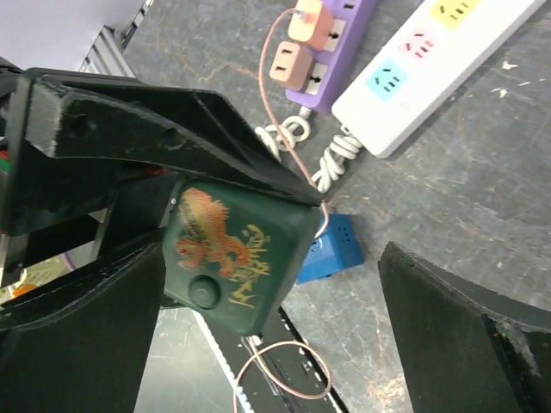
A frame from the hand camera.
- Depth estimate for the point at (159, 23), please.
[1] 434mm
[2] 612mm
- [2]
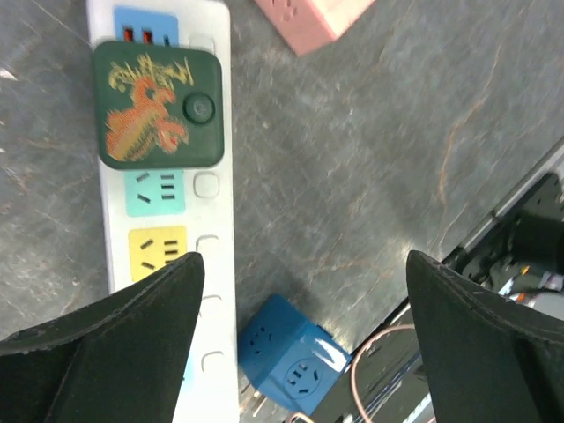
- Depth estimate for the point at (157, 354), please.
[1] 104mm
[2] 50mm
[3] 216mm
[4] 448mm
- [1]
